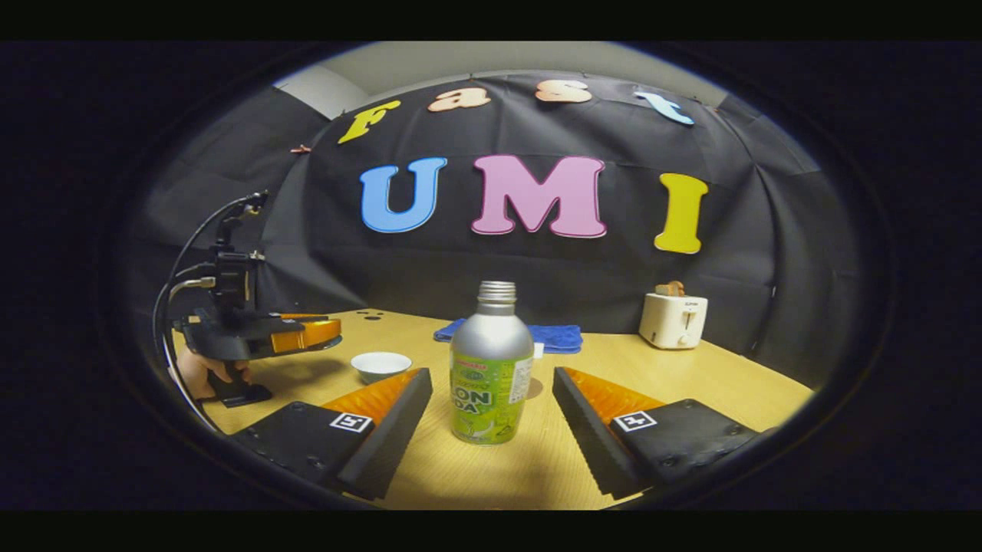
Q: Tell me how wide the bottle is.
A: around 0.060 m
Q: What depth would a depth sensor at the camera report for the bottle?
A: around 0.161 m
